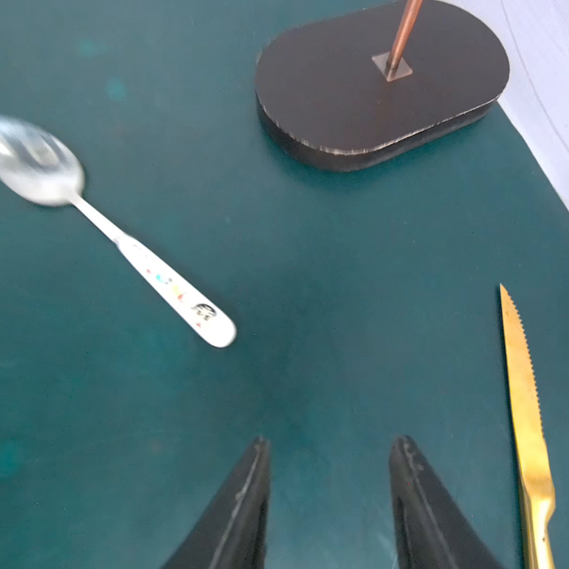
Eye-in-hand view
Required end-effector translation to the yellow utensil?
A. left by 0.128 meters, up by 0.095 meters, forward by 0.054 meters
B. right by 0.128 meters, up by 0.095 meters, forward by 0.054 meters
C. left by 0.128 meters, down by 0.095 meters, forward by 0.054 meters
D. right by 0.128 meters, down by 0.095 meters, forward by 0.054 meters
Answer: D.
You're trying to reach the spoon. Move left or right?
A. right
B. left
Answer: B.
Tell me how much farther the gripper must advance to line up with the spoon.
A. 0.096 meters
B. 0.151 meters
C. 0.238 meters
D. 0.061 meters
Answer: B.
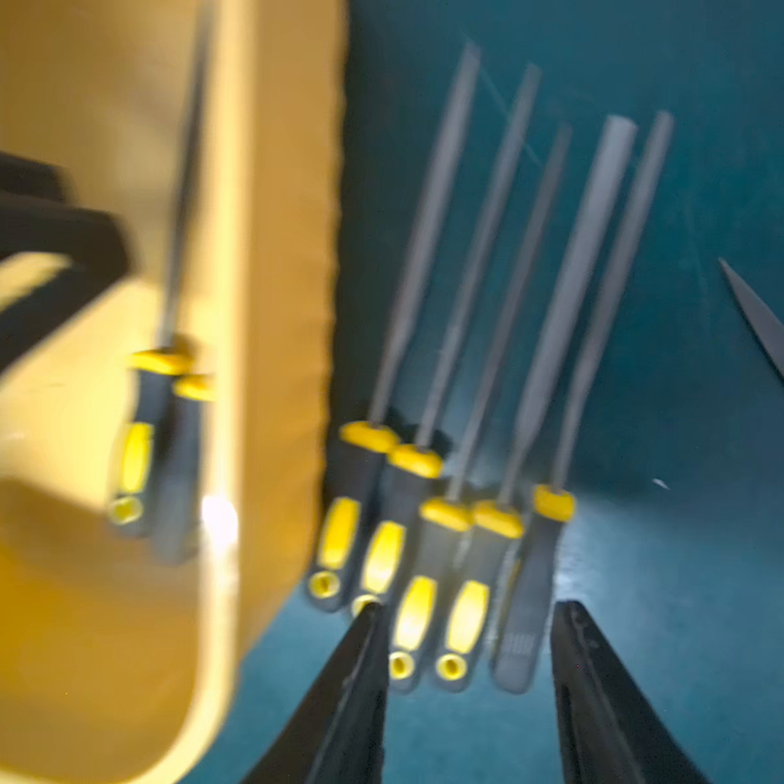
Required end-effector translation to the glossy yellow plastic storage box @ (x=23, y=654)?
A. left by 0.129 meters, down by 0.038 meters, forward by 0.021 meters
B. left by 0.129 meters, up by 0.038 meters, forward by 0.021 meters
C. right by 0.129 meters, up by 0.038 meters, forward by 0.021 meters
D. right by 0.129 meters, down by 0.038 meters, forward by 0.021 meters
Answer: A.
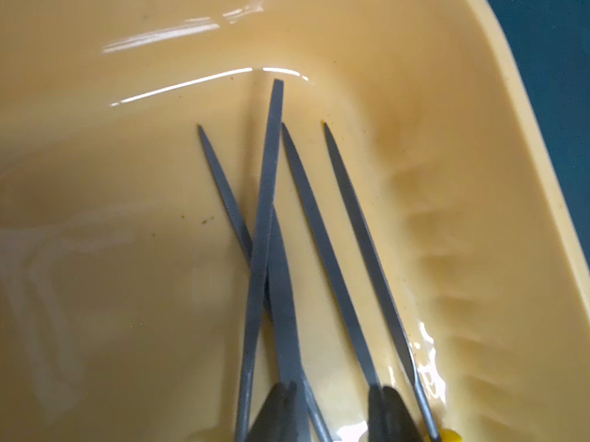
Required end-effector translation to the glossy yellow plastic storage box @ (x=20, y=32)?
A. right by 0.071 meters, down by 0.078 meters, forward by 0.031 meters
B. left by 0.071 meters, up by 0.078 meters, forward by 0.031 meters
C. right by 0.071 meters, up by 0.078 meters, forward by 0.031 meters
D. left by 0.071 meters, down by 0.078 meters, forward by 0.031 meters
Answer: B.
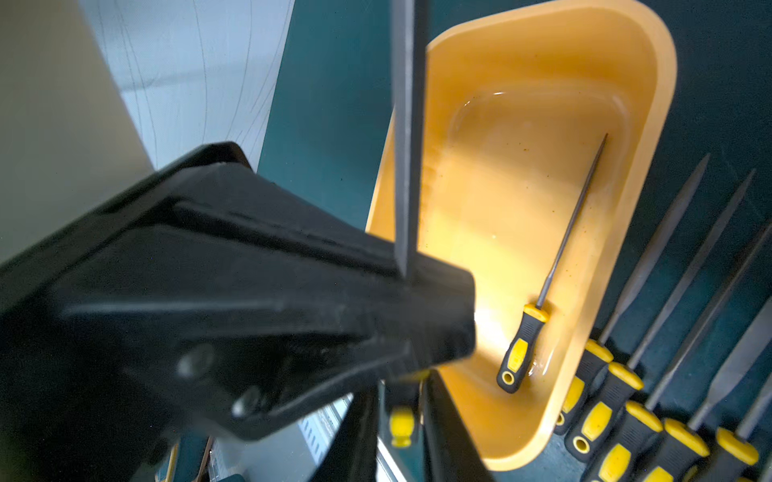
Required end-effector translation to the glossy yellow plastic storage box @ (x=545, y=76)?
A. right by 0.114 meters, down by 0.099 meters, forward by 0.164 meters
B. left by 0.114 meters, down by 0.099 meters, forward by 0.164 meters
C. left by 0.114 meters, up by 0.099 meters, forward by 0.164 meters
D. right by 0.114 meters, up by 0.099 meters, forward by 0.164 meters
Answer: D.
